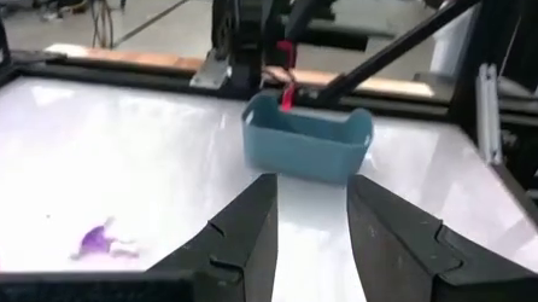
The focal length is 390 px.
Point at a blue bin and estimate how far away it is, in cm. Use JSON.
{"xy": [309, 139], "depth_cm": 42.6}
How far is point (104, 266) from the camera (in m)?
0.322
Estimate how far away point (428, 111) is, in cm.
64.0
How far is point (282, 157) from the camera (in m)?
0.447
